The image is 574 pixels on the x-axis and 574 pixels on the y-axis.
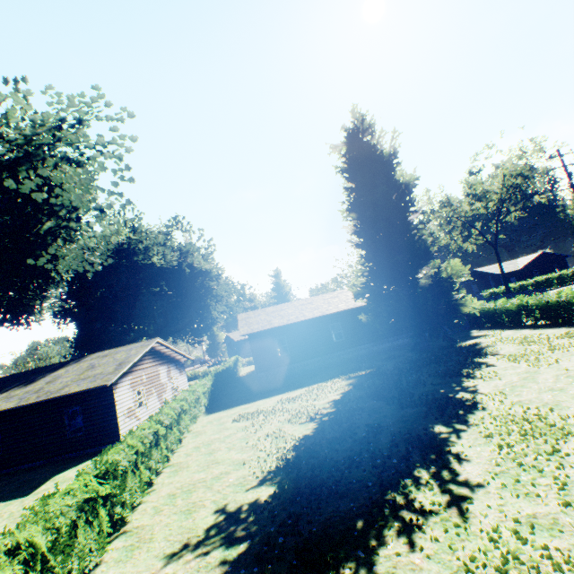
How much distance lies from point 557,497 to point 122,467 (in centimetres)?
984

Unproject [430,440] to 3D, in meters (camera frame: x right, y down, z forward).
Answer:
(4.08, 4.39, 8.20)

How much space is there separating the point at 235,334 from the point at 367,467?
6676 centimetres

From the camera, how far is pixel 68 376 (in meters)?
18.4

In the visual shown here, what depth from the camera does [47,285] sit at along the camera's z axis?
15305mm

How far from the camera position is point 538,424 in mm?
7711

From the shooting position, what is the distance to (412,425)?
956 cm

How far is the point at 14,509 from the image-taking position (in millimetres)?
10836

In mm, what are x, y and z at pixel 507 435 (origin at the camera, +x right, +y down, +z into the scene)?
(5751, 3877, 7496)

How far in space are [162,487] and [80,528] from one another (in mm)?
3900

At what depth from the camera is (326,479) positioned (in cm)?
763

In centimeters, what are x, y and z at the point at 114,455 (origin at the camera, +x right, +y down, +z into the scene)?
(-518, 505, 862)

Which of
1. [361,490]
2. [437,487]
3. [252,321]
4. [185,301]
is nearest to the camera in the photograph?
[437,487]

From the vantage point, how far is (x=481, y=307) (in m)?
25.5

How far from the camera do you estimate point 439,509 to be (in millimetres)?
5578

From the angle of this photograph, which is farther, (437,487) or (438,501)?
(437,487)

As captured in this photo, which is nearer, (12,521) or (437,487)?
(437,487)

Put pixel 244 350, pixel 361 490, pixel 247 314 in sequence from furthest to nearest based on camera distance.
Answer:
pixel 244 350 → pixel 247 314 → pixel 361 490

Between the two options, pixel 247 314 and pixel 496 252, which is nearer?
pixel 247 314

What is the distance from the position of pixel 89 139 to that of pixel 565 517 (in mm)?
17462

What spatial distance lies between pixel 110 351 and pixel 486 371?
2418cm

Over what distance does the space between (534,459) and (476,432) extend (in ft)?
5.88

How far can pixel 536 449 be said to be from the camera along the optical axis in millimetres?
6672
